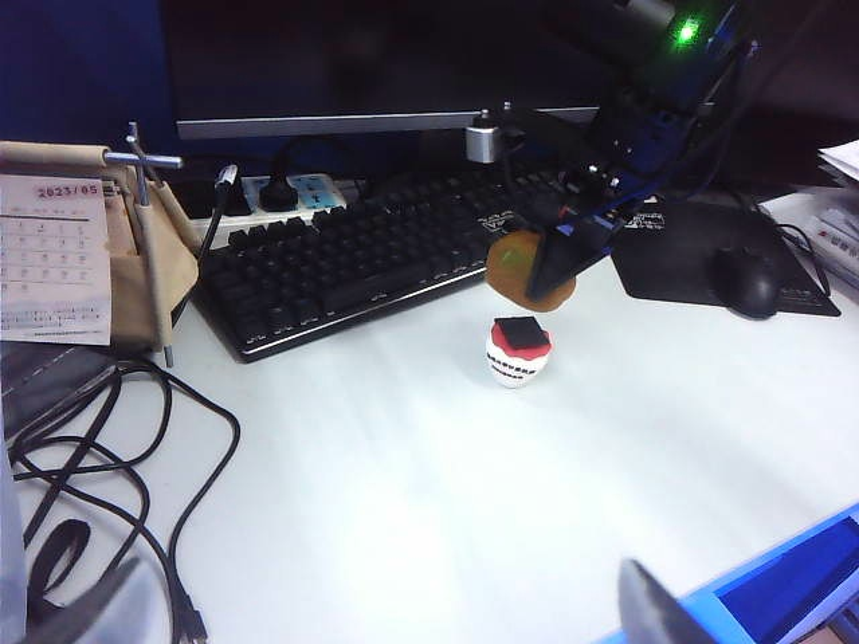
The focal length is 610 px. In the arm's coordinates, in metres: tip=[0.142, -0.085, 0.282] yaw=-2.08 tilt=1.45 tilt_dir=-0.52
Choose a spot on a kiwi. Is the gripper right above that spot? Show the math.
Kiwi: pixel (517, 266)
Where the gripper would land: below the image
Offset right in the image ≈ 0.072 m
Offset up in the image ≈ 0.318 m
Image right, in the arm's axes = (cos(yaw), sin(yaw)) = (cos(-2.08), sin(-2.08)) = (-0.487, -0.873)
Image up, in the arm's axes = (-sin(yaw), cos(yaw)) = (0.873, -0.487)
Move = offset right × image right + offset up × image up = 0.072 × (-0.487, -0.873) + 0.318 × (0.873, -0.487) = (0.243, -0.218) m
Target = tip + move = (0.142, -0.085) + (0.243, -0.218) = (0.385, -0.303) m
Length of the move = √(0.243² + (-0.218)²) = 0.326 m
Lined up (within 0.02 m)? 0.326 ≥ 0.02, so no
